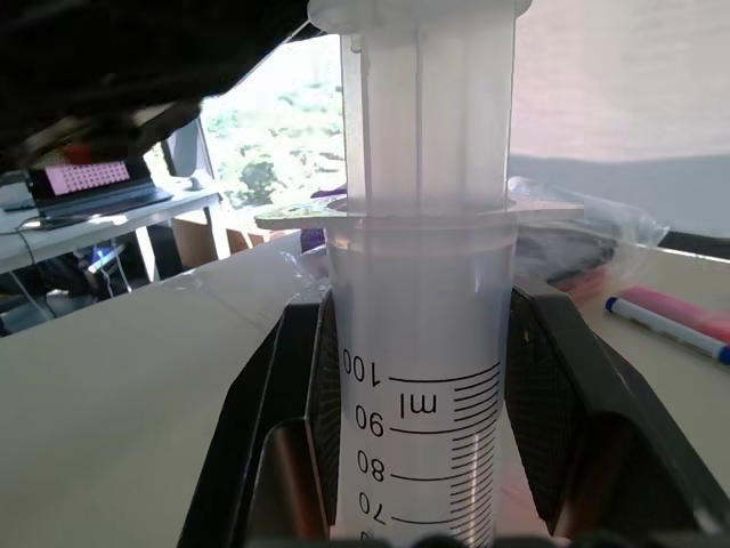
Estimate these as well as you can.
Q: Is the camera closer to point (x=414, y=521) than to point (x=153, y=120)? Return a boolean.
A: true
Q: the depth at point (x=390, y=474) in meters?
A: The z-distance from the camera to point (x=390, y=474) is 0.087 m.
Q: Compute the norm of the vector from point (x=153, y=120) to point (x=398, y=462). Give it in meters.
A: The vector from point (x=153, y=120) to point (x=398, y=462) has a length of 0.106 m.
